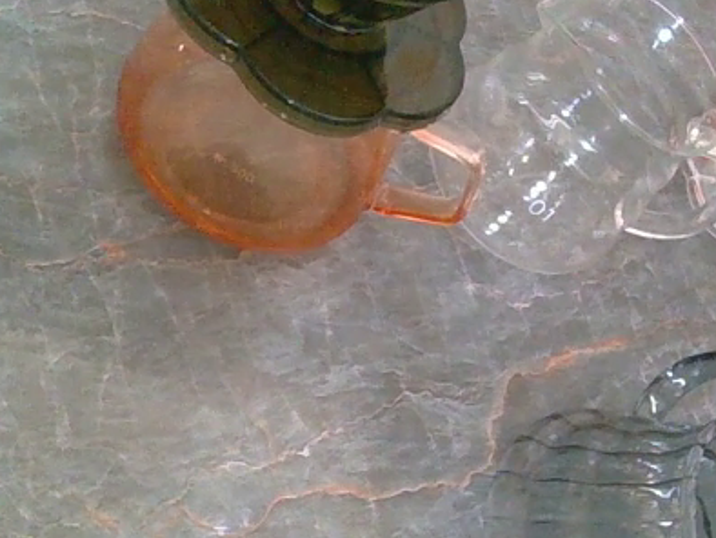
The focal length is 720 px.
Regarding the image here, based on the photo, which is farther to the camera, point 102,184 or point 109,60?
point 109,60

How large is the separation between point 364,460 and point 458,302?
0.085 meters

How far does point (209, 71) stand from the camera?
0.290 metres

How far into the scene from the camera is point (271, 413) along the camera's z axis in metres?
0.255

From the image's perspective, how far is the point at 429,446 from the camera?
10.92 inches

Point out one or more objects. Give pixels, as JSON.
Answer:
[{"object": "clear cup", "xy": [598, 126]}]

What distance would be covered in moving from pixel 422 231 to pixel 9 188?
0.162 metres

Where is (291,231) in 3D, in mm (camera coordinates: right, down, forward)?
(-25, -14, 281)

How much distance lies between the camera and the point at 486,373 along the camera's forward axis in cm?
30.2

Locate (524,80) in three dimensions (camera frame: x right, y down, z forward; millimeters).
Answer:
(76, -85, 328)

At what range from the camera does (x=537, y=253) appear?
32.1 centimetres

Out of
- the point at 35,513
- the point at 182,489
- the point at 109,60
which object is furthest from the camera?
the point at 109,60

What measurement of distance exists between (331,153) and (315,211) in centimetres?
2.8

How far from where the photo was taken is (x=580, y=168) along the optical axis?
0.298 meters

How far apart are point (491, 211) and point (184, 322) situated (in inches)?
5.62

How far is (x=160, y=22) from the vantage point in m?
0.295

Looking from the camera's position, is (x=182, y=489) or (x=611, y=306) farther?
(x=611, y=306)

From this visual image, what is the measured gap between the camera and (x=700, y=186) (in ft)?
1.327
